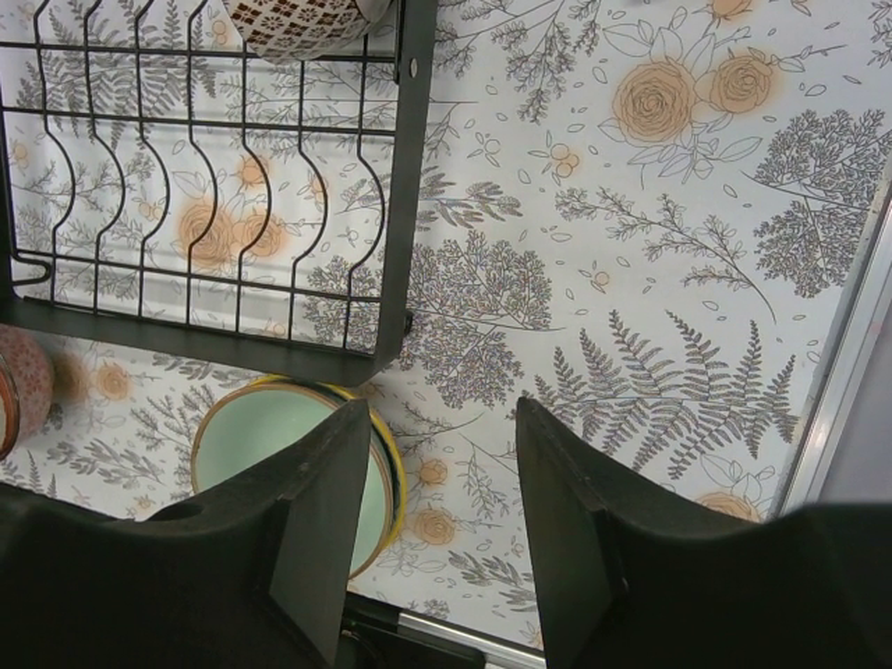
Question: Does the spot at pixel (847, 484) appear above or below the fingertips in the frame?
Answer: below

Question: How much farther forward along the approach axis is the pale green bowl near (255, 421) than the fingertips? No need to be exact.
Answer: 8 cm

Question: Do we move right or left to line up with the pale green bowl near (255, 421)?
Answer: left

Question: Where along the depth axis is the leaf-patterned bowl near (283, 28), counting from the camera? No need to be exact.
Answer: 23 cm

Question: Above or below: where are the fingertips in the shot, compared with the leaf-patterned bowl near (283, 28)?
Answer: below

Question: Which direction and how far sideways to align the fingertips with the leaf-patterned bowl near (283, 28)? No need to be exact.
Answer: left by 7 cm

